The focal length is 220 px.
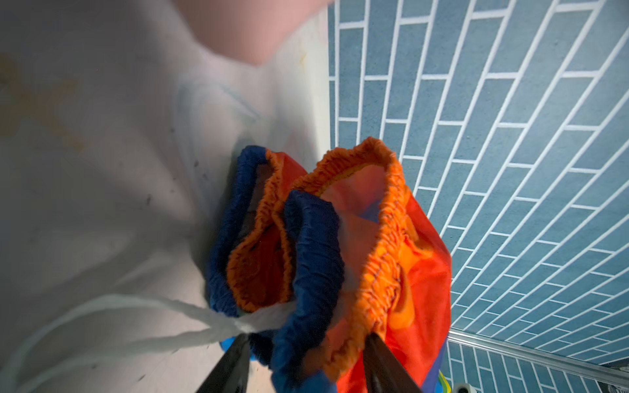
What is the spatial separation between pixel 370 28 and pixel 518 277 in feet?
2.024

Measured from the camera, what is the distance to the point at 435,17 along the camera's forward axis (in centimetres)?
28.3

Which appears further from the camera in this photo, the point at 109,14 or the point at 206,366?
the point at 206,366

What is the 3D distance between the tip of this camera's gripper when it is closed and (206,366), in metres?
0.092

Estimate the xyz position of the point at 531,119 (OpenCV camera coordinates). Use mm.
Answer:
(329, -127, 323)

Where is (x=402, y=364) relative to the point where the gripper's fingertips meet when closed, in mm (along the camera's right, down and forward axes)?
(55, 29, 30)

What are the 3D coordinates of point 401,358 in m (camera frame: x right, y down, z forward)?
(0.053, 0.077, 0.124)

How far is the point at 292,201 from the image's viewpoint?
0.124 metres

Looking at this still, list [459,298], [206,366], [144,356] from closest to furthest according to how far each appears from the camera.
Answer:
[144,356] < [206,366] < [459,298]

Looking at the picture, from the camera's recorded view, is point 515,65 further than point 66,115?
Yes

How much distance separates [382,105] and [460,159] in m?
0.168

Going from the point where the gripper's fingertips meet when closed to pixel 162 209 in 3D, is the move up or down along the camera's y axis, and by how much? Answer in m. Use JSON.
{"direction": "up", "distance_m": 0.052}

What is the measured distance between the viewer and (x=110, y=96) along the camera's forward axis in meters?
0.071

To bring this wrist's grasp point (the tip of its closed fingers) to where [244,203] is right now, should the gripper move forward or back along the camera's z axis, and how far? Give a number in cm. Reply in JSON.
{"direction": "forward", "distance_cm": 4.2}

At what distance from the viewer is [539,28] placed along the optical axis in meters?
0.262

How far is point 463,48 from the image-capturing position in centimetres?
29.4

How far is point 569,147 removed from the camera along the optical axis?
13.01 inches

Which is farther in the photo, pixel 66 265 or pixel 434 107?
pixel 434 107

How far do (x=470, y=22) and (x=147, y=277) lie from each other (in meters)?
0.411

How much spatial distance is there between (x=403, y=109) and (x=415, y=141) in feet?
0.196

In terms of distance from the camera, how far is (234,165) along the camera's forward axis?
139mm

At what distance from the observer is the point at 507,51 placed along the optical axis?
0.933 feet

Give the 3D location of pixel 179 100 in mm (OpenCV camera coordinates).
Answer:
(-55, -45, 94)

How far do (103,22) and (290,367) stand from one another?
0.121 m

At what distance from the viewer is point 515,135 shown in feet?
1.122

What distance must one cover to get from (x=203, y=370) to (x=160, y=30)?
17.0cm

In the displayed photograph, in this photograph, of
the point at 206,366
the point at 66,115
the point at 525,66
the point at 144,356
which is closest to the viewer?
the point at 66,115
